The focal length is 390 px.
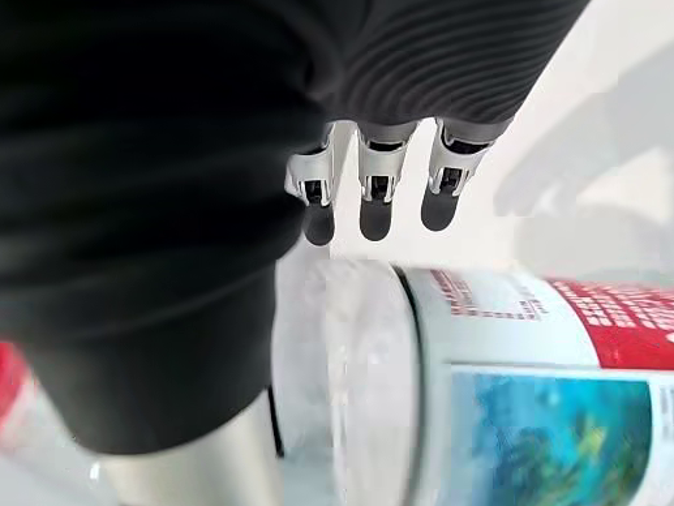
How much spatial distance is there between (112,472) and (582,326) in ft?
0.34

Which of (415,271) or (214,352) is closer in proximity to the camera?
(214,352)

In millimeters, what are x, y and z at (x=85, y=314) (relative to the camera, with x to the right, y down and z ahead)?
(-31, 8, 51)

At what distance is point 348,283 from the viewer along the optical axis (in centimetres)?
10.6

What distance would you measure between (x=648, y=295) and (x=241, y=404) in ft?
0.38

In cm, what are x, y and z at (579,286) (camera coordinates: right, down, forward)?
(7.9, 1.1, 12.4)

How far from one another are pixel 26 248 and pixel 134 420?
2.9 cm

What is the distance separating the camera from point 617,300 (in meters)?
0.11

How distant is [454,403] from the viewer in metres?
0.09

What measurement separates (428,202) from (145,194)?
5.05 inches

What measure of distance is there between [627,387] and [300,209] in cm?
8.8

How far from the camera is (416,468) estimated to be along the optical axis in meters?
0.09

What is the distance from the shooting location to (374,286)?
0.10 meters

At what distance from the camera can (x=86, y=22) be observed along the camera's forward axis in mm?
38

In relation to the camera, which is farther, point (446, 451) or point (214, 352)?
point (446, 451)

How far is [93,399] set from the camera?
58 millimetres

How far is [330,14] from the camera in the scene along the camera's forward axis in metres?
0.05

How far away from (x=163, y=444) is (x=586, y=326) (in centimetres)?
9.8

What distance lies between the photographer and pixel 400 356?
0.09 m

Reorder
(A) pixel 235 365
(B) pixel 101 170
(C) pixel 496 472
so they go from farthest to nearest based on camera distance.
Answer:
(C) pixel 496 472, (A) pixel 235 365, (B) pixel 101 170

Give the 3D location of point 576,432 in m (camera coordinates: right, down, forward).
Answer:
(0.056, 0.042, 0.089)

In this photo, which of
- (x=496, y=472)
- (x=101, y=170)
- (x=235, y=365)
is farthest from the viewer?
(x=496, y=472)

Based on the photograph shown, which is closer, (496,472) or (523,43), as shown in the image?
(523,43)
